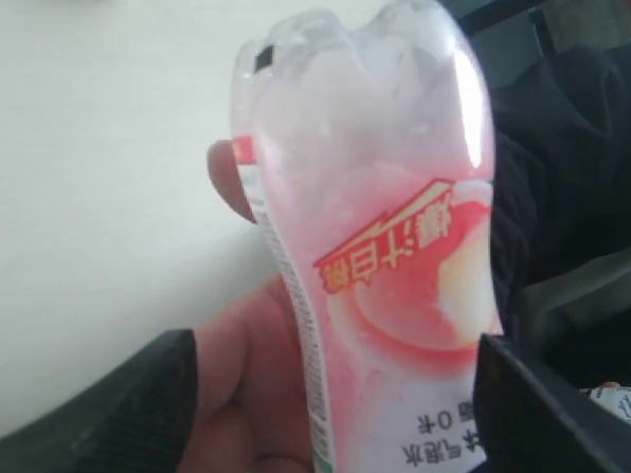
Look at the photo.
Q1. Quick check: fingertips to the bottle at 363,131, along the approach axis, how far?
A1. Around 1.0in to go.

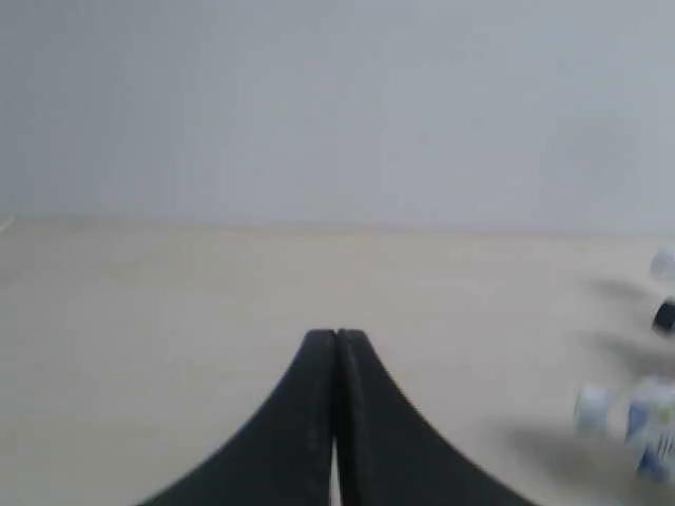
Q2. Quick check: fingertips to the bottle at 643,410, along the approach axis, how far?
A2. Around 7.7in to go.

